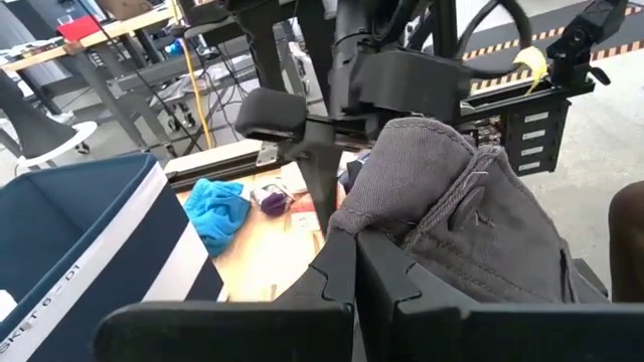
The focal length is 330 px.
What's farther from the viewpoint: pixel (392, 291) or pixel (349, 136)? pixel (349, 136)
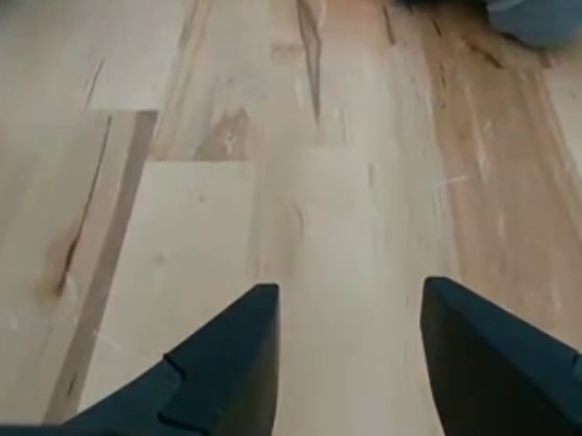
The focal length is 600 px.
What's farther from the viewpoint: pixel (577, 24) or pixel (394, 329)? pixel (577, 24)
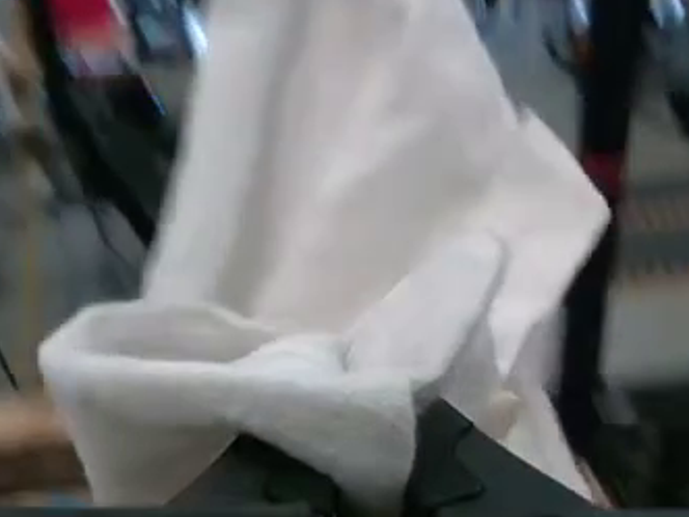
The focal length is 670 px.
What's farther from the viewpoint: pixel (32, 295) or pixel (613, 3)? pixel (32, 295)
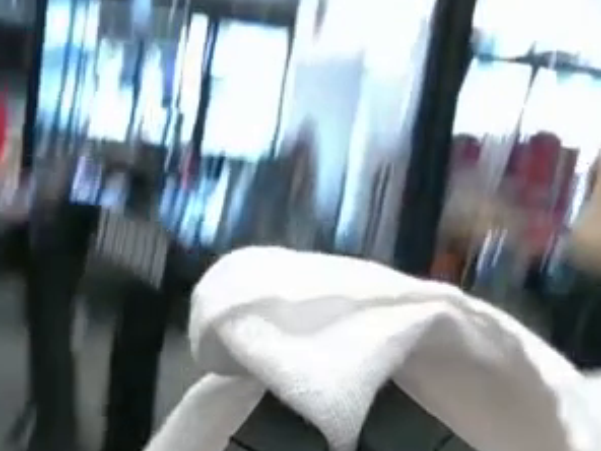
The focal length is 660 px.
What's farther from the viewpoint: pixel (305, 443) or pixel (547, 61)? pixel (547, 61)
